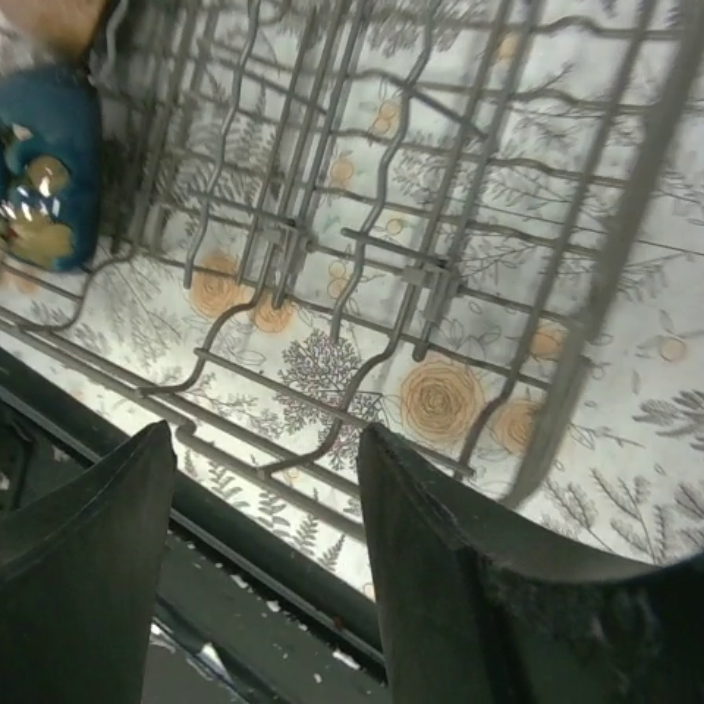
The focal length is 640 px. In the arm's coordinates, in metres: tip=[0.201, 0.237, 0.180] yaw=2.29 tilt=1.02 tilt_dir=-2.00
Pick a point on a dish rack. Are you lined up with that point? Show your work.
Dish rack: at (236, 79)
Where the gripper would land if it went straight down: (475, 403)
Error right in the picture ~ -0.132 m
Error up in the picture ~ 0.182 m
Picture right, in the arm's axes = (cos(yaw), sin(yaw)) = (cos(2.29), sin(2.29)) = (-0.659, 0.752)
Picture up, in the arm's axes = (-sin(yaw), cos(yaw)) = (-0.752, -0.659)
Move = error right * picture right + error up * picture up = -0.132 * (-0.659, 0.752) + 0.182 * (-0.752, -0.659) = (-0.050, -0.219) m
Goal = tip + move = (0.201, 0.237) + (-0.050, -0.219) = (0.151, 0.018) m
Length of the move = sqrt((-0.050)**2 + (-0.219)**2) = 0.225 m
Lined up (within 0.02 m)? 0.225 >= 0.02, so no
